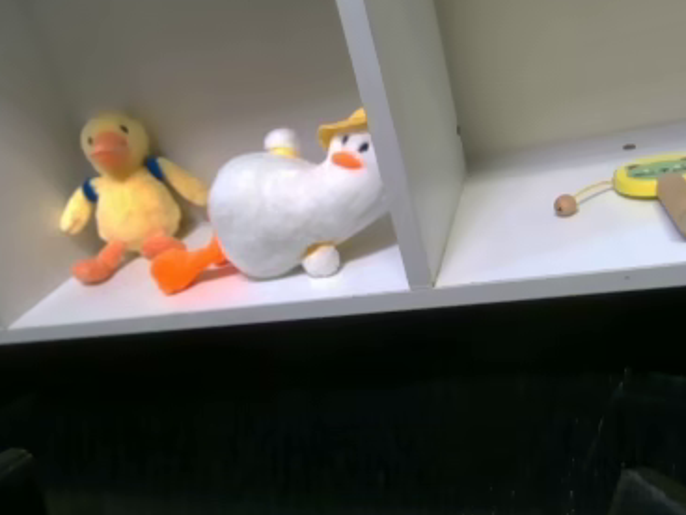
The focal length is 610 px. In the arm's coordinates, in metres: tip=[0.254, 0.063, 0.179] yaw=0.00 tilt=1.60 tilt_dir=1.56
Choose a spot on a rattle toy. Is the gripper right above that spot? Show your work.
Rattle toy: pixel (666, 178)
Going straight down, the gripper lands: below the picture
Error right in the picture ≈ 0.168 m
Error up in the picture ≈ 0.262 m
Picture right, in the arm's axes = (cos(yaw), sin(yaw)) = (cos(0.00), sin(0.00)) = (1.000, 0.000)
Picture up, in the arm's axes = (-sin(yaw), cos(yaw)) = (0.000, 1.000)
Move = error right * picture right + error up * picture up = 0.168 * (1.000, 0.000) + 0.262 * (0.000, 1.000) = (0.168, 0.262) m
Goal = tip + move = (0.254, 0.063) + (0.168, 0.262) = (0.422, 0.325) m
Distance to move = sqrt(0.168^2 + 0.262^2) = 0.311 m
Lined up (within 0.02 m)? 0.311 >= 0.02, so no
